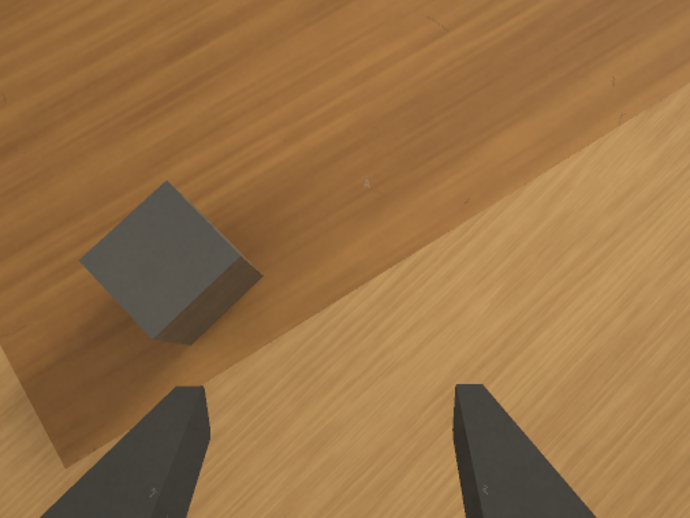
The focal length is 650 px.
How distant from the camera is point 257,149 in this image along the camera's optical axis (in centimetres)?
26.5

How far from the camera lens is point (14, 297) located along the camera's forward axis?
10.20 inches

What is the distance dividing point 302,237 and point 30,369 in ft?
0.38

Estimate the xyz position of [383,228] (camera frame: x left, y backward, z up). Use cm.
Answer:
(-1.5, -25.7, 1.2)

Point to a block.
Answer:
(171,268)

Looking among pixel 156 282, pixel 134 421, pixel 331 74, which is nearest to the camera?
pixel 156 282

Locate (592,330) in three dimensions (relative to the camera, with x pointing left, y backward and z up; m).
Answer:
(-0.095, -0.246, -0.027)

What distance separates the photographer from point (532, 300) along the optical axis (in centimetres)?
24.9

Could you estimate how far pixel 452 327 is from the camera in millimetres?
249

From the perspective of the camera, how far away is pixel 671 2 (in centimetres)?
26.8

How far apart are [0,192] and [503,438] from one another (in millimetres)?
224

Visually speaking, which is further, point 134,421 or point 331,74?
point 331,74

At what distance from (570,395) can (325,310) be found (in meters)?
0.10

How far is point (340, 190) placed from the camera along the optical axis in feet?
0.85

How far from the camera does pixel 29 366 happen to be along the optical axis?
254mm

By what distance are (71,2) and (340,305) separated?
171 mm

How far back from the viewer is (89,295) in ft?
0.84
